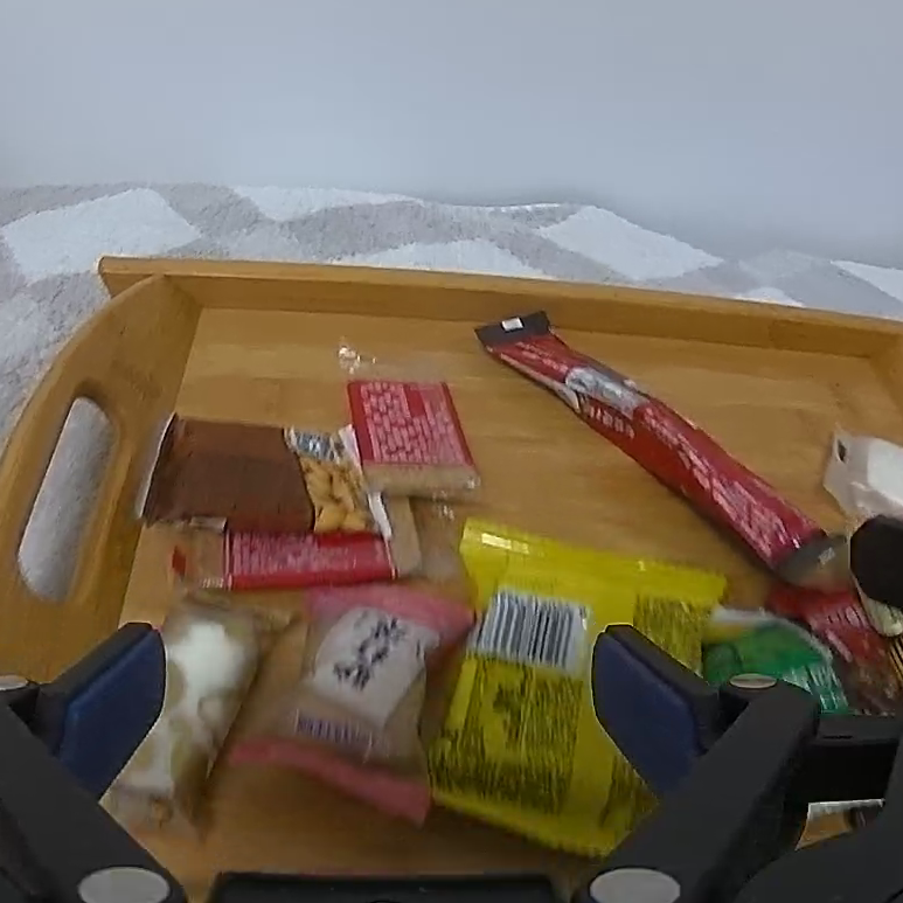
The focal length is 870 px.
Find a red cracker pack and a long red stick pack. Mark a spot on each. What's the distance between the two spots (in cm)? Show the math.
Red cracker pack: pixel (408, 432), depth ~ 28.7 cm
Long red stick pack: pixel (658, 444), depth ~ 28.2 cm
Offset across the image ~ 8.4 cm
Depth offset = 28.7 - 28.2 = 0.5 cm
Distance = sqrt(offset across the image**2 + depth offset**2) = sqrt(8.4**2 + 0.5**2) = 8.4 cm
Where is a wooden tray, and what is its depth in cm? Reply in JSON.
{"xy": [110, 380], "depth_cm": 28.3}
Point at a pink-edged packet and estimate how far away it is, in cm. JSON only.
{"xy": [372, 682], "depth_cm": 19.9}
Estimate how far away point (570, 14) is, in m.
0.421
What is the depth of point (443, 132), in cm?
47.3
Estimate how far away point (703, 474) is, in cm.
26.5
